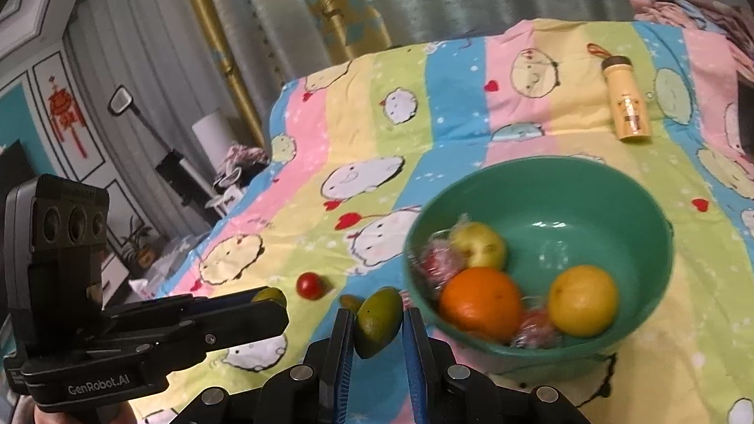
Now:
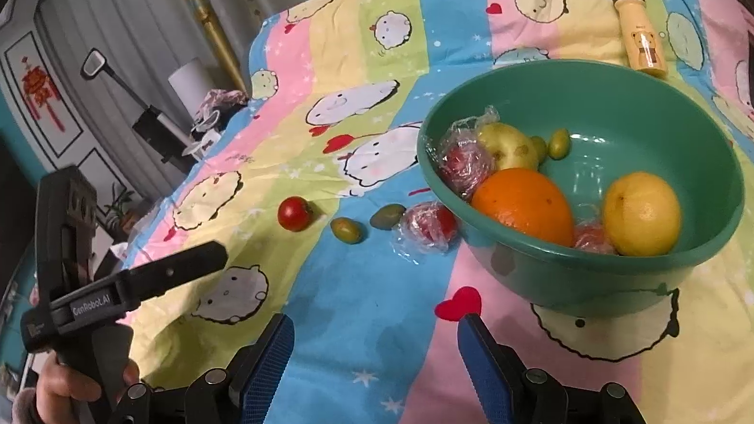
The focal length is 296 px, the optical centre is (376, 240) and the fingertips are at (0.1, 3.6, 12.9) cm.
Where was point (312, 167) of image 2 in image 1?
[325, 242]
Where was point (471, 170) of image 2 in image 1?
[443, 270]
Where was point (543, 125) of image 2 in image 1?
[518, 217]
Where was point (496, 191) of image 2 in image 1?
[459, 289]
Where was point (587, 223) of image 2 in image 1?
[535, 308]
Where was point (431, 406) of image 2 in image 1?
out of view
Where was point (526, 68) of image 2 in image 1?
[503, 169]
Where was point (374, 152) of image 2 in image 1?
[378, 234]
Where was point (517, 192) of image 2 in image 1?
[475, 290]
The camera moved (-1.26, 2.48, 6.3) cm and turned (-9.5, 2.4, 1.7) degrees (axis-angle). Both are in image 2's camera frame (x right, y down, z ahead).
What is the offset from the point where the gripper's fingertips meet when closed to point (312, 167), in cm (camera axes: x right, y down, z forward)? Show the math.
Same point in image 1: (325, 242)
Lens distortion: too large to triangulate
Depth ~ 34.0 cm
Right of the camera ~ -7.7 cm
Down from the camera ~ -8.7 cm
From the fingertips = (right, down, depth) - fingertips = (-7.7, -8.7, 34.0) - (0.1, 3.6, 12.9) = (-7.8, -12.3, 21.1) cm
Between the fingers? no
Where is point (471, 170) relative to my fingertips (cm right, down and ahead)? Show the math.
Same point in image 1: (443, 270)
Lens distortion: too large to triangulate
Depth ~ 16.0 cm
Right of the camera ~ 5.4 cm
Down from the camera ~ -4.0 cm
From the fingertips = (right, down, depth) - fingertips = (5.4, -4.0, 16.0) - (0.1, 3.6, 12.9) = (5.3, -7.6, 3.1) cm
Between the fingers? no
